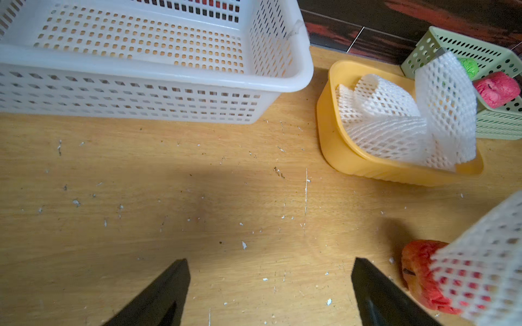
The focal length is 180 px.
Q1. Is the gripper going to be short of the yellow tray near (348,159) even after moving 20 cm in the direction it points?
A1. No

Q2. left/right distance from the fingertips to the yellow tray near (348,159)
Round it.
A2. 10 cm right or so.

